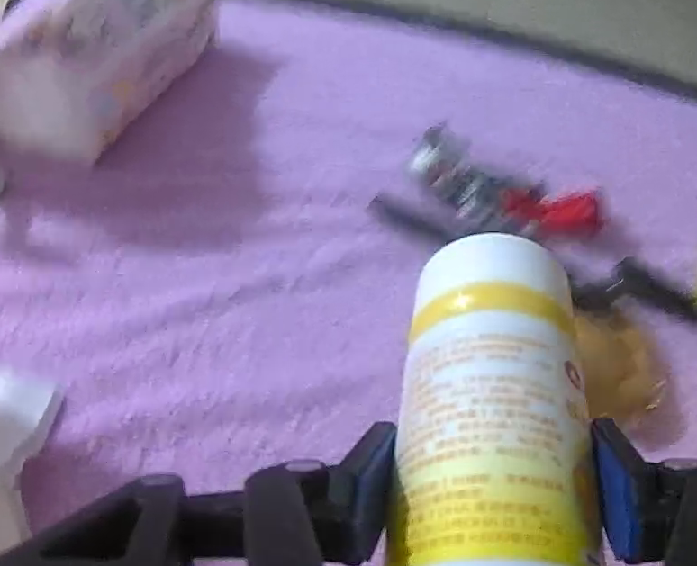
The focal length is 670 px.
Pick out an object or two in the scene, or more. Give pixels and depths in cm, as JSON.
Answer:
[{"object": "white-and-yellow bottle", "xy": [493, 421], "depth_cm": 11.7}, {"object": "purple mat", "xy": [269, 214], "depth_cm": 36.2}]

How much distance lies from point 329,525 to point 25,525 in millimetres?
190

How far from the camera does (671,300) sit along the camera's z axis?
342 millimetres

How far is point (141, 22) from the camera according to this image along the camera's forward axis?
0.376m

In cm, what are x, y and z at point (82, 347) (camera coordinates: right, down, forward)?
(-12.6, 3.0, 29.4)

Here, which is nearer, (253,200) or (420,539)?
(420,539)

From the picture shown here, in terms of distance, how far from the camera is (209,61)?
44.9 centimetres

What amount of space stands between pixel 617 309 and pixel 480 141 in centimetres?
15.0

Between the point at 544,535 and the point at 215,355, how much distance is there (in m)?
0.222

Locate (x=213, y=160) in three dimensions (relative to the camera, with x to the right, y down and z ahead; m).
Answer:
(-0.081, -0.070, 0.384)

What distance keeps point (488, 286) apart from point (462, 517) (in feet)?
0.182

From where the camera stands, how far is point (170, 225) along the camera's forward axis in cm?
34.8

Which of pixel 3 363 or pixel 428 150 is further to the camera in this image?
pixel 428 150

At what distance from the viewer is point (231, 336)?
0.309 metres

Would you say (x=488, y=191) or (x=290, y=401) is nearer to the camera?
(x=290, y=401)

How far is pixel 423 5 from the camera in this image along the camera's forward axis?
4.614 feet

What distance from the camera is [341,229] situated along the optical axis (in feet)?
1.186

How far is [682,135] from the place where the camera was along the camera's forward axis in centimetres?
47.7
